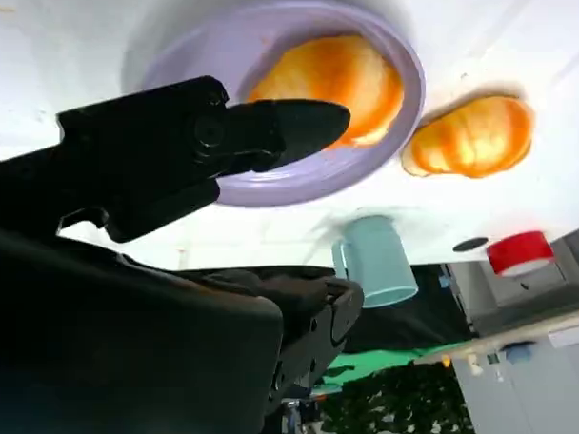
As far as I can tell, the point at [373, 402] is 3.465 m from the camera.
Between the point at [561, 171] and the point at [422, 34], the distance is 0.324 m.
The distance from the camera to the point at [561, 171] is 0.448 m.
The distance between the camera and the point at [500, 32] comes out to 0.252 m.
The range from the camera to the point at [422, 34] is 0.243 m.
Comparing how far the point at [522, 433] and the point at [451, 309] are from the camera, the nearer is the point at [451, 309].
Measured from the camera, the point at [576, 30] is 0.262 m away.
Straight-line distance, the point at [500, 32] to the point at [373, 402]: 3.777 m.
